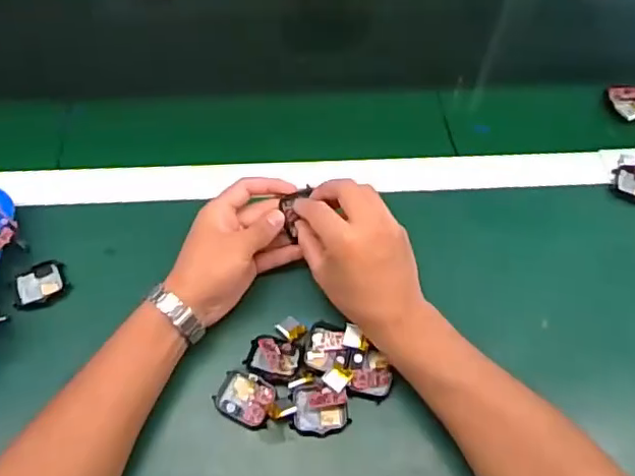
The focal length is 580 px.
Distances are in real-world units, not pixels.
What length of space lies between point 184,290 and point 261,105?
475 mm

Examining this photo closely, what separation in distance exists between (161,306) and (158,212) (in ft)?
0.547

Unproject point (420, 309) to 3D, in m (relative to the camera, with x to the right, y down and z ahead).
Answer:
(0.079, 0.055, 0.443)

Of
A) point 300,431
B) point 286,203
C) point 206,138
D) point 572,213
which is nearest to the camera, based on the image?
point 300,431

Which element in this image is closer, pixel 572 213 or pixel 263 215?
pixel 263 215

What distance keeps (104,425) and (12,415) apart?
5.26 inches

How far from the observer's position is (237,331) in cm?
49.2

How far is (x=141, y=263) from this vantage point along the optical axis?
57.7 cm

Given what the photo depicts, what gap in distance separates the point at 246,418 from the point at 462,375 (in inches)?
6.69

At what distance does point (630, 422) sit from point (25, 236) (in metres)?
0.576

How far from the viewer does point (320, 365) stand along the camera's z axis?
1.561 ft

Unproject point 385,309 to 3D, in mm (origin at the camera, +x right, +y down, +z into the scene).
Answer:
(51, 54, 438)

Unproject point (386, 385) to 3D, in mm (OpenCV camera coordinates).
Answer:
(56, 120, 472)

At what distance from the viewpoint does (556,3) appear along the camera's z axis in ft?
2.954

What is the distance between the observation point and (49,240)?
53.2 centimetres

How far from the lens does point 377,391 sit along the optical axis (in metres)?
0.470

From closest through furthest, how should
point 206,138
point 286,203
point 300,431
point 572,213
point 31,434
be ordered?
point 31,434, point 300,431, point 286,203, point 572,213, point 206,138

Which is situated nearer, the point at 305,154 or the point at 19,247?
the point at 19,247

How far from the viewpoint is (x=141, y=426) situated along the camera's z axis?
1.454 ft

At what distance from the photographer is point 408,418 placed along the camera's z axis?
1.542 ft

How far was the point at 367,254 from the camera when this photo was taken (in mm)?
430

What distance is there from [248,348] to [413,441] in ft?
0.501

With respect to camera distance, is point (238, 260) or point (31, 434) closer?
point (31, 434)
